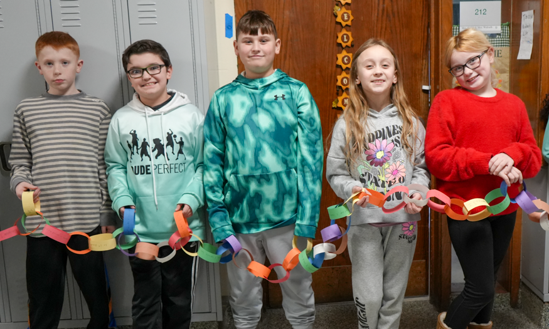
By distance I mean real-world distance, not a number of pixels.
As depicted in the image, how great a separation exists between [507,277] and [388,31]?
163 cm

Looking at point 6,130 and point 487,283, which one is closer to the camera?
point 487,283

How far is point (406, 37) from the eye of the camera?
2.45 metres

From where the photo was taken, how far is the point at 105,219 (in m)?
2.05

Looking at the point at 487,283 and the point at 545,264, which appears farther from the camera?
the point at 545,264

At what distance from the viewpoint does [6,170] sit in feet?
7.00

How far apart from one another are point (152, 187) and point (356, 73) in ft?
3.51

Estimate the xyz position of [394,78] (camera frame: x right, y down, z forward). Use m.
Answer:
(0.53, -0.38, 1.85)

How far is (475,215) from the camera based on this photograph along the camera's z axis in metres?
1.76

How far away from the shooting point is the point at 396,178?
5.96ft

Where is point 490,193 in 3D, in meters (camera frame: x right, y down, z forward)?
(0.91, 0.12, 1.77)

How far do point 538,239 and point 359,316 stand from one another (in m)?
1.13

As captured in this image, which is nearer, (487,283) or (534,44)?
(487,283)

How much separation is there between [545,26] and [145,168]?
209 centimetres

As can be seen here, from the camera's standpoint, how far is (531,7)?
2.18m

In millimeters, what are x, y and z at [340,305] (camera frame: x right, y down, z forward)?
(415, 890, 2633)

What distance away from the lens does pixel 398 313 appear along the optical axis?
186cm

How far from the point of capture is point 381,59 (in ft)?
5.92

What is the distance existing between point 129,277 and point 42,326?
44 cm

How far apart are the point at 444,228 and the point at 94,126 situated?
6.52ft

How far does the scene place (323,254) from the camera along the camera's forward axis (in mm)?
1793
